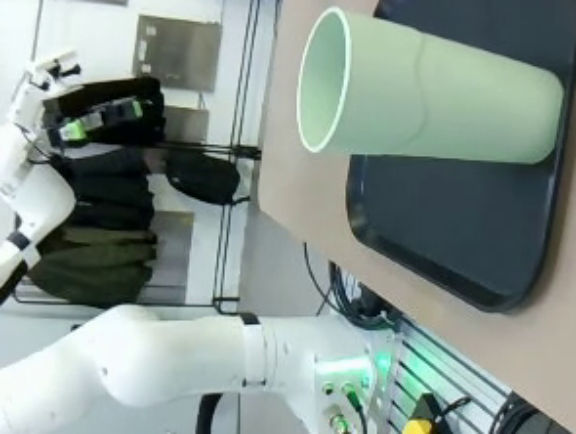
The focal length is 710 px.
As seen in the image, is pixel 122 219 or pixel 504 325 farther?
pixel 122 219

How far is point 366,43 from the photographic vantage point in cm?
38.1

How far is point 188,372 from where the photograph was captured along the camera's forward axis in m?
0.92

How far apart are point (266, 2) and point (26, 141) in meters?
3.44

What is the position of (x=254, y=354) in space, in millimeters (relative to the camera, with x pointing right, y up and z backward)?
(-47, -188, -959)

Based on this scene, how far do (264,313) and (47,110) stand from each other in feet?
10.14

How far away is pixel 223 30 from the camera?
423.9 cm

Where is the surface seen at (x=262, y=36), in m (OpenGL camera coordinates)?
(-0.168, 1.116, -4.300)

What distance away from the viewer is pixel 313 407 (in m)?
0.98

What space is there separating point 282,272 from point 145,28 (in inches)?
66.44

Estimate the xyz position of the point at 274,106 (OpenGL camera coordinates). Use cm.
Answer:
(-2.3, 17.1, -109.6)

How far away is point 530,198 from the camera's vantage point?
0.47 meters

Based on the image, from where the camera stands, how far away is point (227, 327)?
967 mm

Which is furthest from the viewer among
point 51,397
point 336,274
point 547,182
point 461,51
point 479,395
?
point 336,274

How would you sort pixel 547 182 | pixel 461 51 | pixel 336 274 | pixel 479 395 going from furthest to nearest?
pixel 336 274, pixel 479 395, pixel 547 182, pixel 461 51

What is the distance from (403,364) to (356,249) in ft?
0.83

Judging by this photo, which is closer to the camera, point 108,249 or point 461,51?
point 461,51

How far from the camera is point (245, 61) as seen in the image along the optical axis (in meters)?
4.31

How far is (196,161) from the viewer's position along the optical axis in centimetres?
416.9

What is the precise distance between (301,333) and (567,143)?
0.61m

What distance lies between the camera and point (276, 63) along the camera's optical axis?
1108mm

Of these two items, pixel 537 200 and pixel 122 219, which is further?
pixel 122 219

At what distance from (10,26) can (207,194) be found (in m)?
1.59
